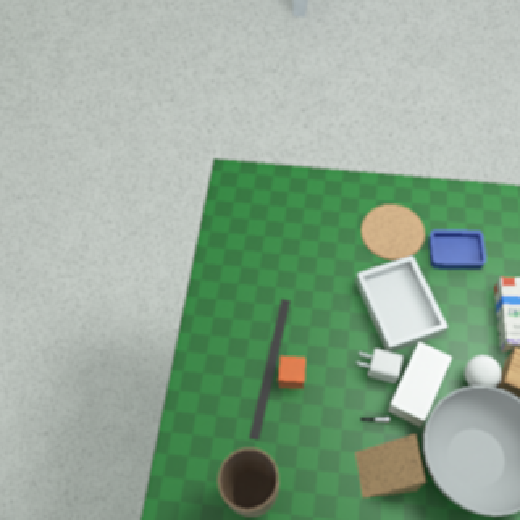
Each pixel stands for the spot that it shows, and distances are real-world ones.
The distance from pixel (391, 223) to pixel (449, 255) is 9 cm.
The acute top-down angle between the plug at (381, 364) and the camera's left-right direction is 17°.
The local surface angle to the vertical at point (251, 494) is 90°.
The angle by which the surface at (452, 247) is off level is 0°.
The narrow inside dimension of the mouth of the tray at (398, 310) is 7 cm.
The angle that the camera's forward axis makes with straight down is 27°.
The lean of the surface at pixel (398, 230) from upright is 90°.
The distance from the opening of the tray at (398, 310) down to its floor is 2 cm.
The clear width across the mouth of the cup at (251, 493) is 6 cm.
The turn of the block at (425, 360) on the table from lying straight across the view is 61°.
